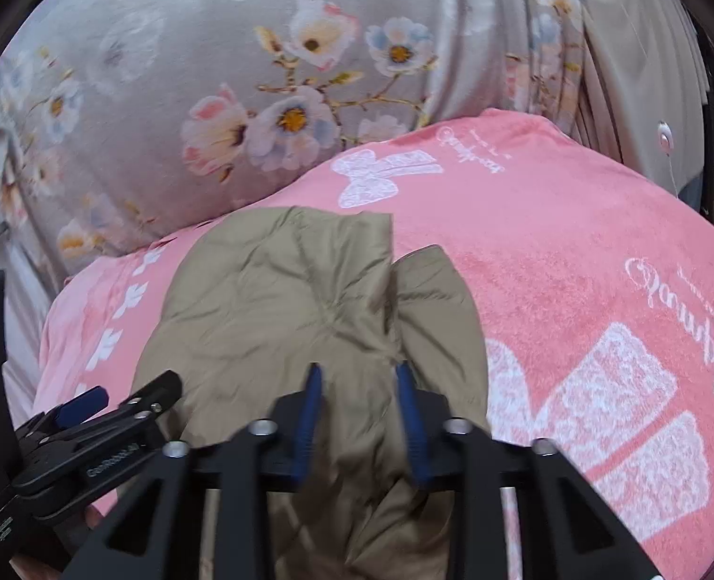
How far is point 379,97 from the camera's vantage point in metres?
0.589

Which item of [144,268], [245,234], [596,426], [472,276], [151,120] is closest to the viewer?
[596,426]

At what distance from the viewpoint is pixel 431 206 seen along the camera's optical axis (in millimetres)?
405

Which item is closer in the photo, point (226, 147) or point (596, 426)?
point (596, 426)

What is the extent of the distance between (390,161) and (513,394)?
1.817 ft

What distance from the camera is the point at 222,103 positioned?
1.556ft

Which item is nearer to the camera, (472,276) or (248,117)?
(472,276)

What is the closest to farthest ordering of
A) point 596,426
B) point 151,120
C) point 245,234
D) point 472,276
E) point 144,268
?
point 596,426 → point 245,234 → point 472,276 → point 151,120 → point 144,268

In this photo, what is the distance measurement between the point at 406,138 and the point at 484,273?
20.52 inches

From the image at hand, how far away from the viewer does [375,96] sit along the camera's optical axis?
58.6 centimetres

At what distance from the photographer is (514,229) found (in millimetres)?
314

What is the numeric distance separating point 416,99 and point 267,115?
0.356m

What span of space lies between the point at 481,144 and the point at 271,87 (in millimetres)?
483

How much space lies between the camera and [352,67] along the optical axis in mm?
524

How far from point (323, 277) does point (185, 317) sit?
11.1 cm

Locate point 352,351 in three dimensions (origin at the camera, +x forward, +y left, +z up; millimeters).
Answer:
(151, 2, -32)

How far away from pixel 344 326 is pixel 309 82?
60.9cm

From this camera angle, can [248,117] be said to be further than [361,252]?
Yes

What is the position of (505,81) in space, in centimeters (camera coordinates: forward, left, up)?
(55.6, -39.0, 56.2)

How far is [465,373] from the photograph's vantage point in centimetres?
15.0

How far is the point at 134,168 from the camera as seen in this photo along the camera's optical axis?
50.1cm

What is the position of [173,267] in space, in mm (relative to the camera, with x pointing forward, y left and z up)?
(549, 402, 52)

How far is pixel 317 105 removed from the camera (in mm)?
573
